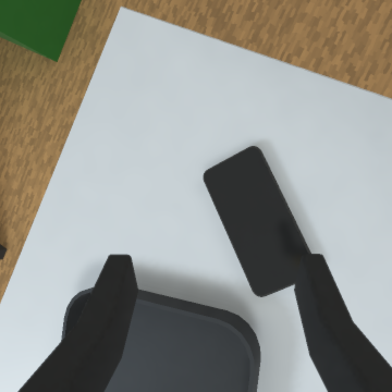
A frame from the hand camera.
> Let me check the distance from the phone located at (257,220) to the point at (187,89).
About 6.5 inches.
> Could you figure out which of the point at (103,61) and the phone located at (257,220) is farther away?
The point at (103,61).
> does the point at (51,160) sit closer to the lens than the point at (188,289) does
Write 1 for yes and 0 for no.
0
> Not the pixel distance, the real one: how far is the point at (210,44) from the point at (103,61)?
About 5.5 inches.
